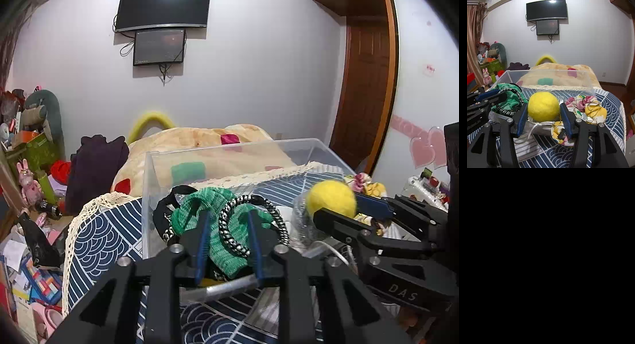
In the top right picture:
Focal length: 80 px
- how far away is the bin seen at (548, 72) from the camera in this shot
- 0.229 m
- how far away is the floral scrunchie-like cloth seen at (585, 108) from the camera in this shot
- 0.106 m
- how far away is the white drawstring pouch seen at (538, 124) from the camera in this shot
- 0.097 m
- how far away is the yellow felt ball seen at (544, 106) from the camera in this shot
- 0.099 m
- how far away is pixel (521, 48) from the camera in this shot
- 1.424 m
